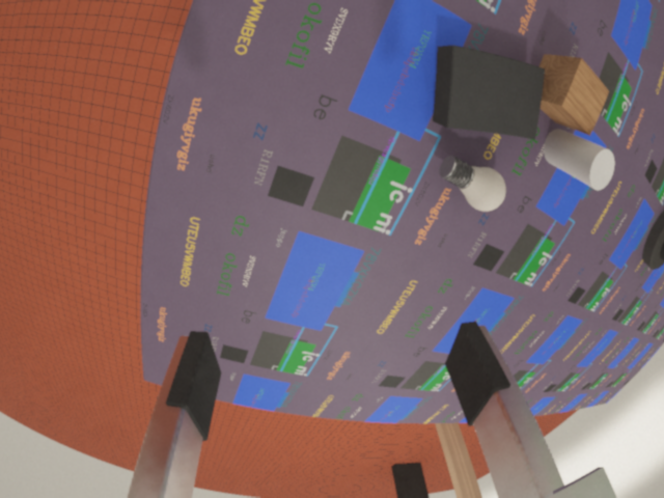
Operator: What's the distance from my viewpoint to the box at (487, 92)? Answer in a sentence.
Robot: From the viewpoint of this photo, the box at (487, 92) is 15.4 centimeters away.
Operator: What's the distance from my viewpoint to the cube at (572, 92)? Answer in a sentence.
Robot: From the viewpoint of this photo, the cube at (572, 92) is 13.9 centimeters away.
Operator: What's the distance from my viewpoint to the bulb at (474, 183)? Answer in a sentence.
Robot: From the viewpoint of this photo, the bulb at (474, 183) is 18.3 centimeters away.
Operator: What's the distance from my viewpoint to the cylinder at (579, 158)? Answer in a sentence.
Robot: From the viewpoint of this photo, the cylinder at (579, 158) is 16.2 centimeters away.
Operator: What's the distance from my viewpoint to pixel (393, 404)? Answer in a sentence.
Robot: From the viewpoint of this photo, pixel (393, 404) is 35.9 centimeters away.
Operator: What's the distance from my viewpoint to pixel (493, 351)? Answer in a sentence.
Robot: From the viewpoint of this photo, pixel (493, 351) is 9.6 centimeters away.
